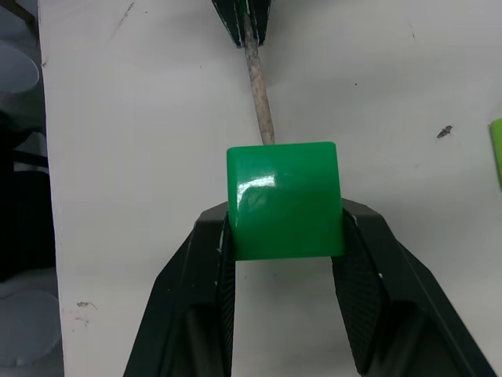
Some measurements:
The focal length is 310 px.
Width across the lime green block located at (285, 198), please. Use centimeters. About 2.9 cm
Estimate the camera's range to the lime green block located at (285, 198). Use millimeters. About 79 mm
